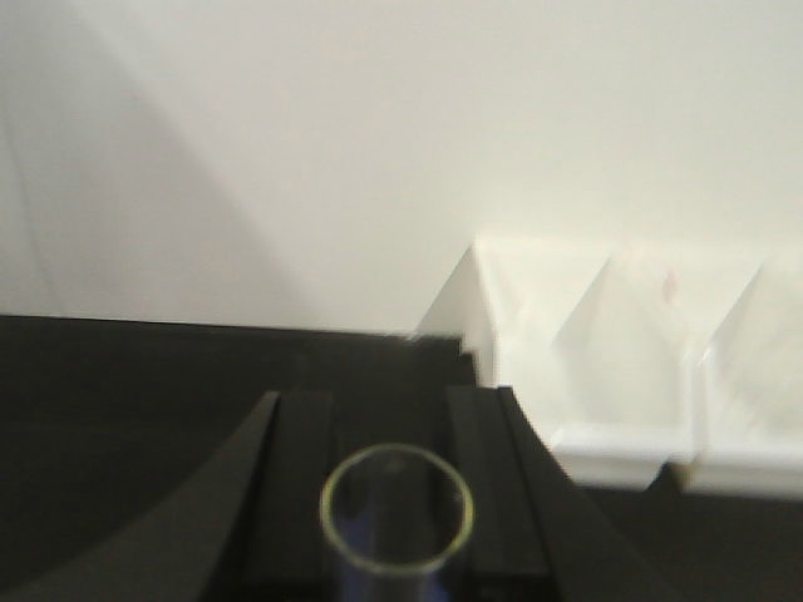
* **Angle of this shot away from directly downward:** 61°
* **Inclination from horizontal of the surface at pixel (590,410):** 20°
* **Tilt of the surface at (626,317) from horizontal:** 82°
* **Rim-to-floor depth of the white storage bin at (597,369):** 0.114m
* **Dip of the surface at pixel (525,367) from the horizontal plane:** 9°
